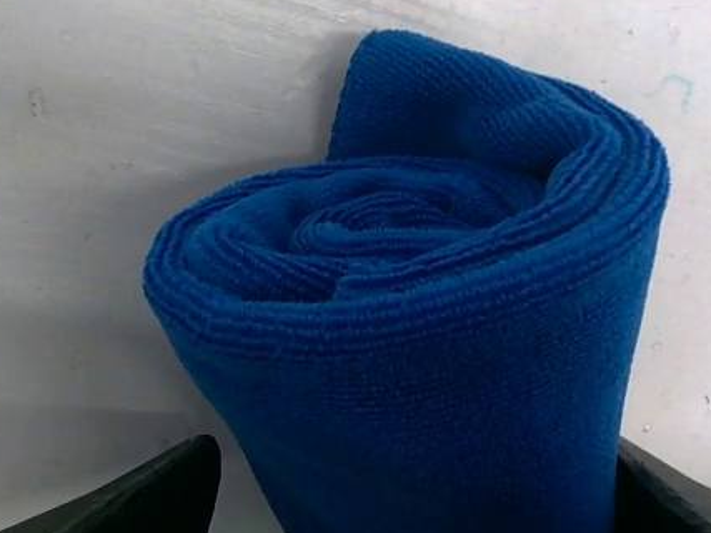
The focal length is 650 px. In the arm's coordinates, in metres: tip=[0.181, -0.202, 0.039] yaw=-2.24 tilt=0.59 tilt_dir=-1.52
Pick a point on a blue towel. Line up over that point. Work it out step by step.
Blue towel: at (403, 313)
Where the gripper would land: (354, 380)
Gap right in the image: about -0.023 m (as if seen from straight overhead; perspective puts the point's pixel right of the landing spot)
Gap up in the image: about 0.058 m
Image right, in the arm's axes = (cos(yaw), sin(yaw)) = (cos(-2.24), sin(-2.24)) = (-0.620, -0.784)
Image up, in the arm's axes = (-sin(yaw), cos(yaw)) = (0.784, -0.620)
Move = gap right * image right + gap up * image up = -0.023 * (-0.620, -0.784) + 0.058 * (0.784, -0.620) = (0.060, -0.018) m
Goal = tip + move = (0.181, -0.202) + (0.060, -0.018) = (0.241, -0.220) m
Distance to move = sqrt(0.060^2 + (-0.018)^2) = 0.063 m
Lined up already (within 0.02 m)? 0.063 >= 0.02, so no
